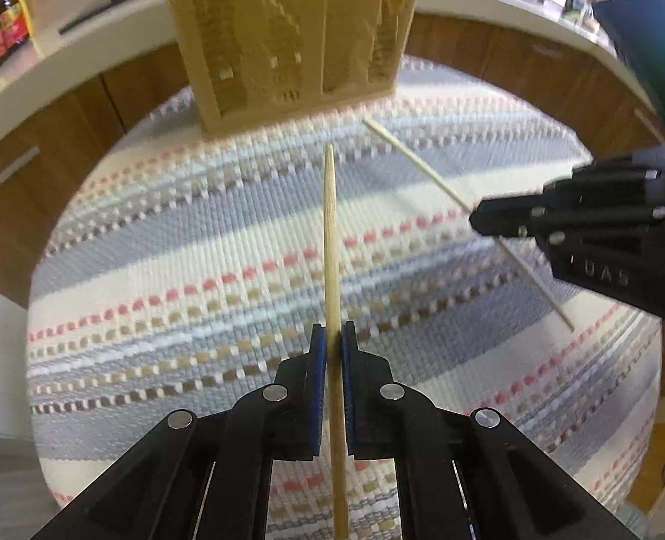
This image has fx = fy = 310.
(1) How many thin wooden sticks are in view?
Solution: Two
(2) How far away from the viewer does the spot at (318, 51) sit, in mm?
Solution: 181 mm
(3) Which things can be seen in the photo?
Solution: Striped woven cloth, thin wooden sticks, yellowish container, black grippers, wooden cabinets, pale countertop
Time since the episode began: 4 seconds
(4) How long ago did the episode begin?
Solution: The episode began 4 seconds ago.
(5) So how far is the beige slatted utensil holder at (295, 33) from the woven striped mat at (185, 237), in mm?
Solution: 159 mm
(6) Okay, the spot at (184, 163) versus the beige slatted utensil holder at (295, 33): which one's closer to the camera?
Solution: the beige slatted utensil holder at (295, 33)
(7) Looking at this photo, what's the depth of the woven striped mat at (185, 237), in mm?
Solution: 185 mm
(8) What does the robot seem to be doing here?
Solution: It seems to be picking up thin wooden sticks from a striped cloth, perhaps to put them in the yellowish container.
